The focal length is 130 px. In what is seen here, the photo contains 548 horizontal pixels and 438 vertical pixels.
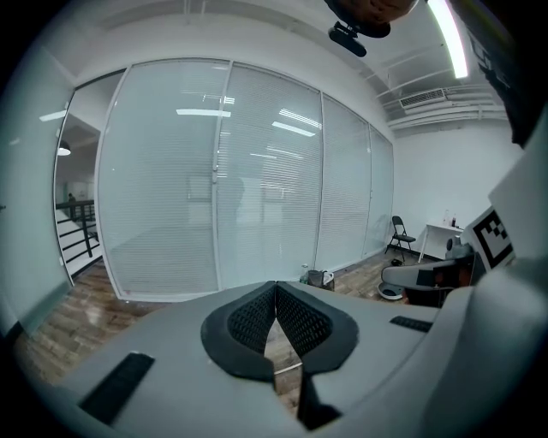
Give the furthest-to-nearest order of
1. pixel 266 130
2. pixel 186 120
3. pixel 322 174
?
pixel 322 174 > pixel 266 130 > pixel 186 120

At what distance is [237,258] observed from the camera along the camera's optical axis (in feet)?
3.724

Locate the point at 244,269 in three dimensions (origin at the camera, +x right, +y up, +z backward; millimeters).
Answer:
(-299, -497, -1178)

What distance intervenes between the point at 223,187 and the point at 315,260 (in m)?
1.317

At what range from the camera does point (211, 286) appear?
3.493ft

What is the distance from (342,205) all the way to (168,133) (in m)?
1.997

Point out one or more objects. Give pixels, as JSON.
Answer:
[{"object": "folding chair", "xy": [401, 236]}]

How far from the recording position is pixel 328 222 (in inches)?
60.10

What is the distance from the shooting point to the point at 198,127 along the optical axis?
832mm

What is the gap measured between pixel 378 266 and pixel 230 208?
238.3 centimetres

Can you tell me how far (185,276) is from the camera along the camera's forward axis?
0.959 meters

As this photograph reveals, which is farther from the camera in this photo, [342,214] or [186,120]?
[342,214]

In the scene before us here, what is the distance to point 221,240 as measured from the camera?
3.462ft

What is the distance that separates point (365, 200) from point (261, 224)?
5.633 ft

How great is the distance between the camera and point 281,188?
1213 millimetres

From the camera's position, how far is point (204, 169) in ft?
3.007

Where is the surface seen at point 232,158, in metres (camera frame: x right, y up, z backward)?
(-0.359, 0.500, -0.994)

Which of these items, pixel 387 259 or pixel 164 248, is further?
pixel 387 259
